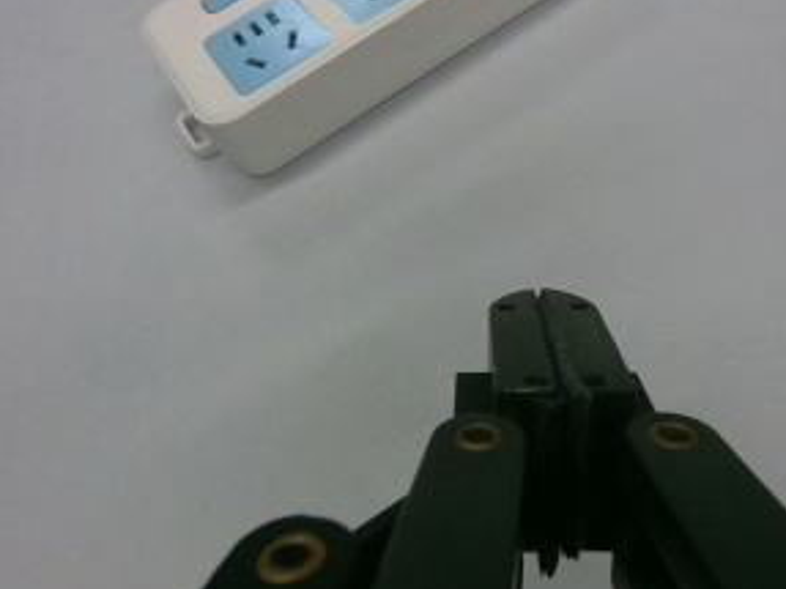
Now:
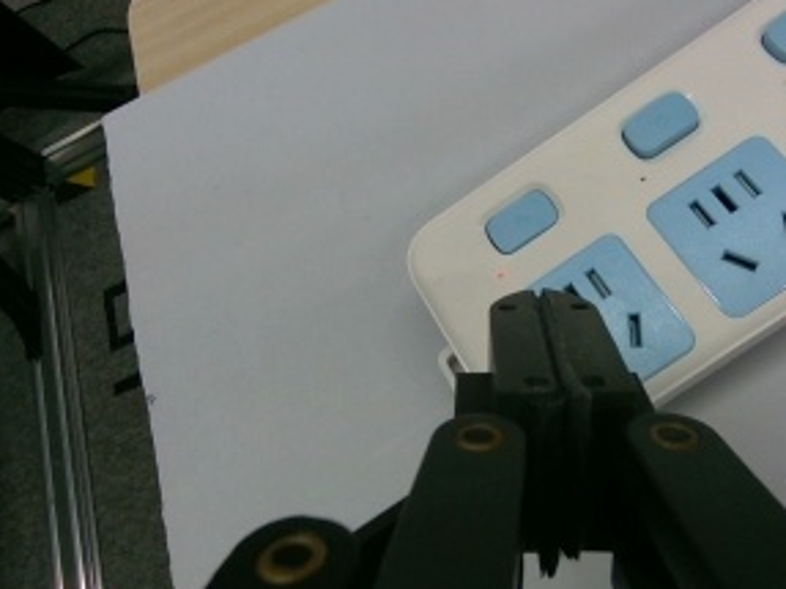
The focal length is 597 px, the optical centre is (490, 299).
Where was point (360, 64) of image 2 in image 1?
out of view
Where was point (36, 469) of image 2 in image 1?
out of view
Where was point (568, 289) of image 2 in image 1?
[251, 24]
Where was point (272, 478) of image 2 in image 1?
[31, 226]
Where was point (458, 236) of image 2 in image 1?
[182, 9]
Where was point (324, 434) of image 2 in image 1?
[81, 190]
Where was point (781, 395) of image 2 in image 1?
[425, 115]
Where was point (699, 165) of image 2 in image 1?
out of view
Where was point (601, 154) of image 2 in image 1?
out of view
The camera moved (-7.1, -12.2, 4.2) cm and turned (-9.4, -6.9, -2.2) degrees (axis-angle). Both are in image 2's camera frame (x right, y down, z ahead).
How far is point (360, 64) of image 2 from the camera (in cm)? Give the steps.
Match in image 1: out of view, so can't triangulate
Estimated depth ≈ 21.8 cm
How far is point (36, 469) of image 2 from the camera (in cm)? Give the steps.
Match in image 1: out of view, so can't triangulate
Estimated depth ≈ 102.1 cm
